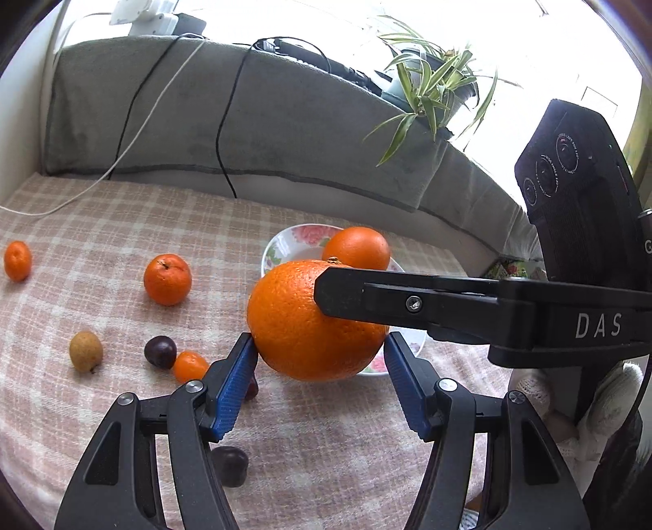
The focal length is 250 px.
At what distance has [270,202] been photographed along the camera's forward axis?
1.200 ft

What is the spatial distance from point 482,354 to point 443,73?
1.193ft

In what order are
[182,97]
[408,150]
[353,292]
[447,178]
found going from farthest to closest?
[447,178] → [408,150] → [182,97] → [353,292]

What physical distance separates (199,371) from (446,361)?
0.26 metres

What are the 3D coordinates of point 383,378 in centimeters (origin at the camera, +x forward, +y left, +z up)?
(21.4, -5.7, -10.0)

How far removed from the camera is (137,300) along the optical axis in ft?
0.54

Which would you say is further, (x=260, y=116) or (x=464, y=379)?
(x=260, y=116)

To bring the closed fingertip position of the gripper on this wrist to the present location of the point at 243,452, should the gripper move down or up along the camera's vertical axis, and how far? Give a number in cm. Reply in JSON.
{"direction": "down", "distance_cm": 7.3}

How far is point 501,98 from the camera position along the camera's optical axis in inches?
36.43

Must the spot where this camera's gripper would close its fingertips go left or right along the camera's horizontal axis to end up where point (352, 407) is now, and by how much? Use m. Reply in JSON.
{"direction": "right", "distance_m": 0.025}

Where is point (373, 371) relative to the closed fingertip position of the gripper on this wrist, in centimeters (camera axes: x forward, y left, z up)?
(4.9, -4.0, -4.2)

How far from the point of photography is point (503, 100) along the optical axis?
36.97 inches

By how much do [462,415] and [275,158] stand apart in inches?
13.81

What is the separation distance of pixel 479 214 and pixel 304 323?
1.882 feet

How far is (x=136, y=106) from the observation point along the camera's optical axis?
20.0 centimetres

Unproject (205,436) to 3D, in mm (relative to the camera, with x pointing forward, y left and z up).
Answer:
(59, 36, -51)

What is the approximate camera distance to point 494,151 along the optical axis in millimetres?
1199

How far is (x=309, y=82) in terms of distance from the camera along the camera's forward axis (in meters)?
0.25

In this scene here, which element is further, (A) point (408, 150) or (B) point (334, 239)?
(A) point (408, 150)

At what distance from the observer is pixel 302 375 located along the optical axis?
0.341 feet

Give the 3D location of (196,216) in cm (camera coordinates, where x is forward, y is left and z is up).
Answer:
(25.8, 14.4, 6.3)

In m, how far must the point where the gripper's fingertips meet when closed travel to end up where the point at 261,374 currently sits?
0.08

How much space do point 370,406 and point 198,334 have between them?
0.497ft

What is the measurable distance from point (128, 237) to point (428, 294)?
10.38 inches

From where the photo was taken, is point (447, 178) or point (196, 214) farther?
point (447, 178)

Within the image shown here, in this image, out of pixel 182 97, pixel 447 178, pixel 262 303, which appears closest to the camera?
pixel 262 303

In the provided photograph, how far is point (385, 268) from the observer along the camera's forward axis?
249 millimetres
